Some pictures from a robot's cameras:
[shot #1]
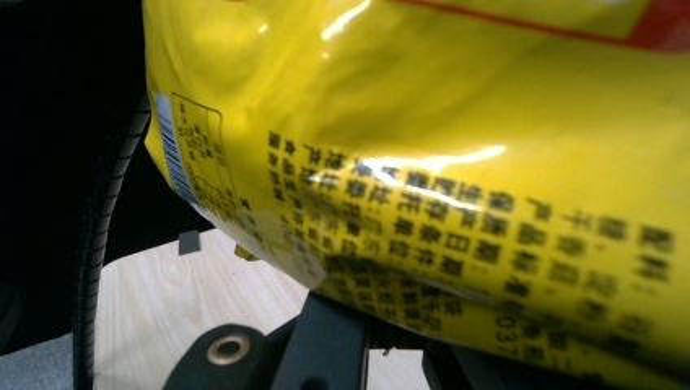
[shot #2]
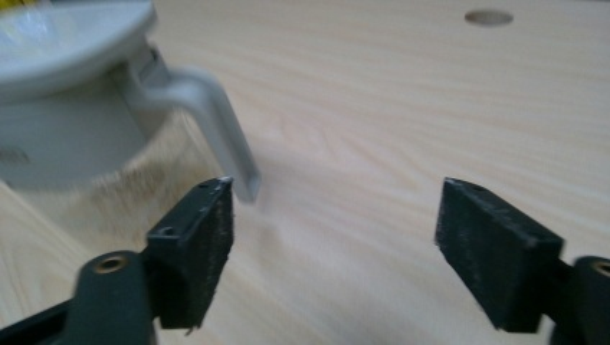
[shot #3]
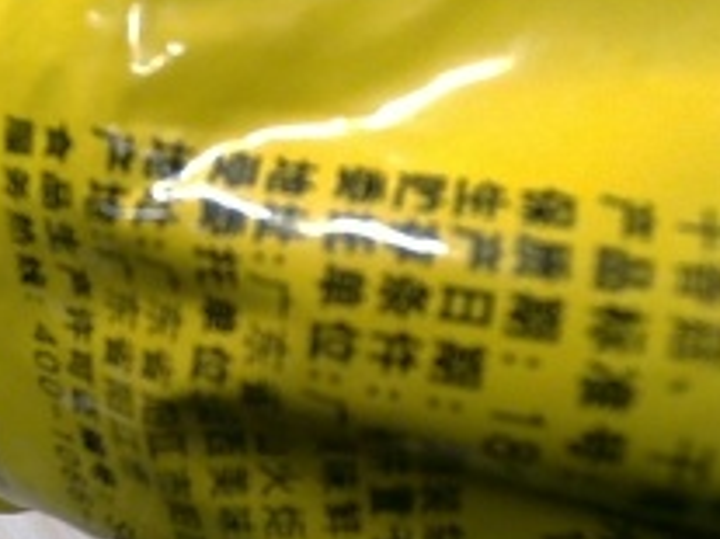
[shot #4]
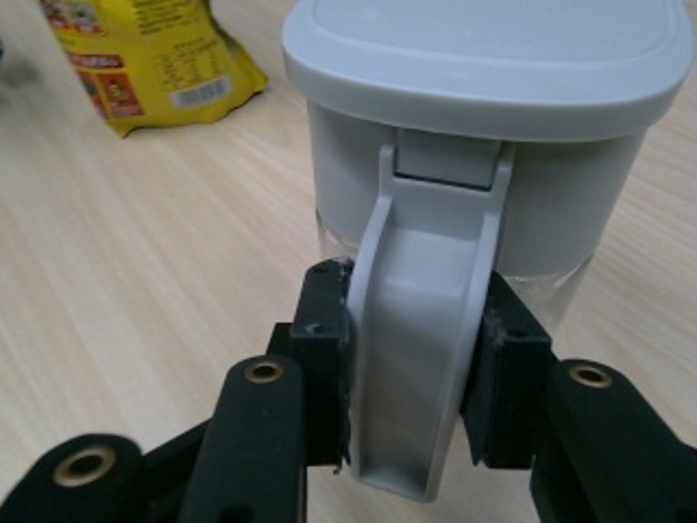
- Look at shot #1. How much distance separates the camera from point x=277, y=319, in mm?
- around 270 millimetres
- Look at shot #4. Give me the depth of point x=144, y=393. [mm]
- around 167 millimetres
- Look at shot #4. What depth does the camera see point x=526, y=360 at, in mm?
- around 70 millimetres
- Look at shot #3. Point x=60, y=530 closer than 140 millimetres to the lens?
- no
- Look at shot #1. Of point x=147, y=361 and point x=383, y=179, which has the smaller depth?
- point x=383, y=179
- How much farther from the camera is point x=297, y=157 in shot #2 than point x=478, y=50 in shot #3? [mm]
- 171 millimetres
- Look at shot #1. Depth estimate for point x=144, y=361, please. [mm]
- around 240 millimetres
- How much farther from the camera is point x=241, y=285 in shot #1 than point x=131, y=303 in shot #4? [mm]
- 117 millimetres
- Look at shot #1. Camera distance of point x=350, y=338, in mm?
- around 64 millimetres
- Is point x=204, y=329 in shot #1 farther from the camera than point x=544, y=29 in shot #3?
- yes
